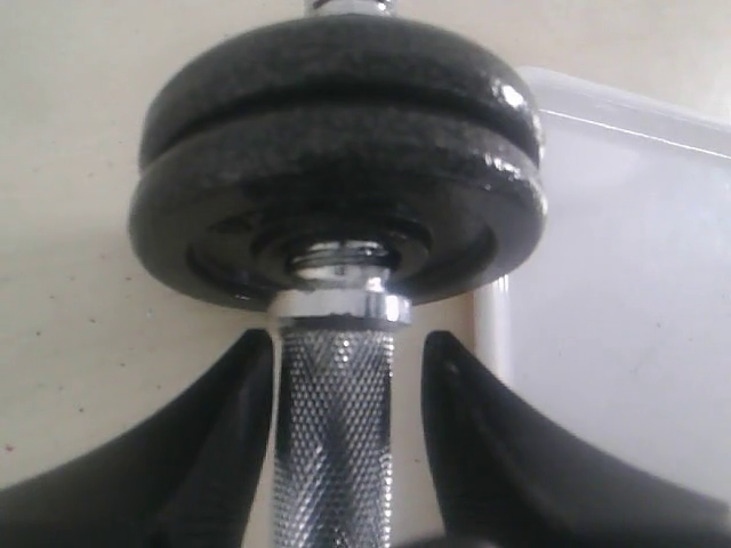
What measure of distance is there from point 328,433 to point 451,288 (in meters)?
0.05

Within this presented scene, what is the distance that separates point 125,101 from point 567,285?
0.547 feet

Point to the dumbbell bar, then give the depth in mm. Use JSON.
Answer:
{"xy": [337, 456], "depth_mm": 98}

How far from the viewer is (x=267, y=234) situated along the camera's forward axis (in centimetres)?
10.1

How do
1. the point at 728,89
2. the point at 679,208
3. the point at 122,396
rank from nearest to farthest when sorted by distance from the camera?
the point at 122,396 < the point at 679,208 < the point at 728,89

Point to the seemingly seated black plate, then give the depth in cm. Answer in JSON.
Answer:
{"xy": [342, 69], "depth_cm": 8.2}

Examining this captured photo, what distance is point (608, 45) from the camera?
0.26 metres

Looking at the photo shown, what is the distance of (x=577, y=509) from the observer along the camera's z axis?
0.201 ft

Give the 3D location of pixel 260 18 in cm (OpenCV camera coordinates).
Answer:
(-3.6, -8.1, 20.0)

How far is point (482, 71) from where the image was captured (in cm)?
8.9

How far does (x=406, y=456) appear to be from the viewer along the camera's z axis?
0.18 m

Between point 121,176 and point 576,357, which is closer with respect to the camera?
point 121,176

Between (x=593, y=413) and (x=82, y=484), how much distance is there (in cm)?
18.2

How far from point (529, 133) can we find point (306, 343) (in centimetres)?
5.4

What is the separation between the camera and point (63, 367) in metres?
0.15

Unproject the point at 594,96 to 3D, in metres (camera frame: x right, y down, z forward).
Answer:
(0.099, -0.065, 0.243)

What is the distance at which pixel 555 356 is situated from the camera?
0.670ft

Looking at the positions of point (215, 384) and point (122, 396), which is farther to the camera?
point (122, 396)

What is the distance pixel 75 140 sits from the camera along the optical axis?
6.61 inches
